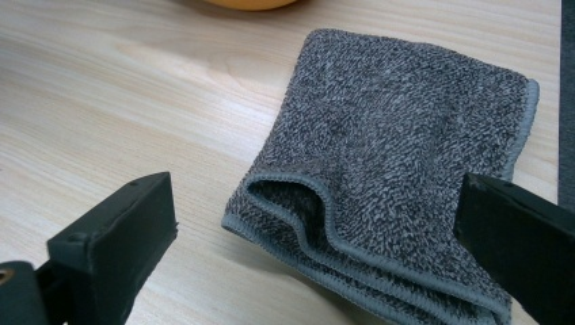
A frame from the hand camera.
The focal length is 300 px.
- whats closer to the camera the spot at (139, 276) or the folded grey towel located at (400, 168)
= spot at (139, 276)
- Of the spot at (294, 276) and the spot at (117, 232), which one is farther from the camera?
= spot at (294, 276)
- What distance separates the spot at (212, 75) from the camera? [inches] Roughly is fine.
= 8
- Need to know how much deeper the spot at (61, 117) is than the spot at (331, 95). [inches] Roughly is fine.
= 1
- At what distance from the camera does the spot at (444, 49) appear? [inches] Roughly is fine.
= 7
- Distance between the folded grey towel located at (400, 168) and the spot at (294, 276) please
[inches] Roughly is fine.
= 3
